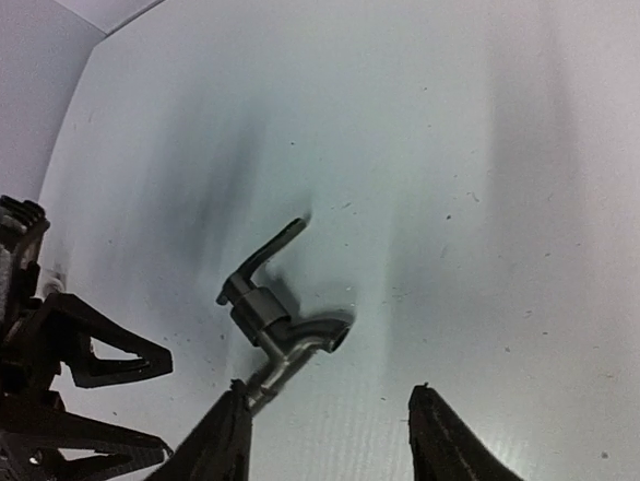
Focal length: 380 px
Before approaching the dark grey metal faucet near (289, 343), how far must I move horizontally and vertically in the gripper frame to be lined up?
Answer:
Left 0.9 inches / down 2.6 inches.
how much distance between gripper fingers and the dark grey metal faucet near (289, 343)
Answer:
About 4.6 inches.
